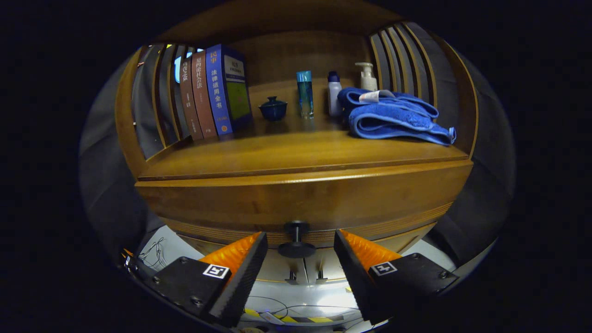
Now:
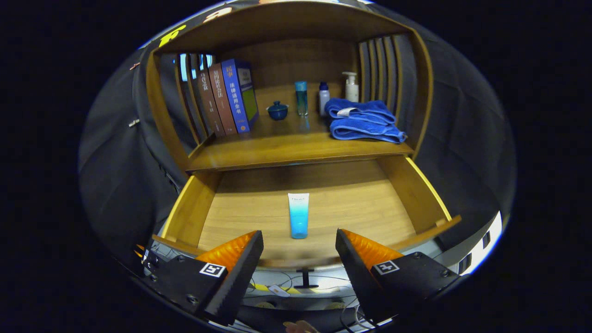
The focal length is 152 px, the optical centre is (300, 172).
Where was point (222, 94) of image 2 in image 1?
[201, 84]
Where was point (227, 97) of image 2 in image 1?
[207, 88]
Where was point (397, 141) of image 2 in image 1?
[447, 142]
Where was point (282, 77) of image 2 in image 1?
[282, 70]
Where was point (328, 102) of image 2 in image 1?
[342, 89]
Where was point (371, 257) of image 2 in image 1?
on the gripper
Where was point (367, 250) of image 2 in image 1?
on the gripper
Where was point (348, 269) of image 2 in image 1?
on the gripper
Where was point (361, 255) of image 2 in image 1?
on the gripper
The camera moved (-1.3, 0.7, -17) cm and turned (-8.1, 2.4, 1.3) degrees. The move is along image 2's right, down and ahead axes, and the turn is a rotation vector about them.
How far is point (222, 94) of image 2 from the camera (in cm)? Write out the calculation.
Match in image 1: (201, 84)
Lens distortion: too large to triangulate
Depth by eye ≈ 37.6 cm
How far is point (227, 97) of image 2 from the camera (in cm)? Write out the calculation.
Match in image 1: (207, 88)
Lens distortion: too large to triangulate
Depth by eye ≈ 38.8 cm
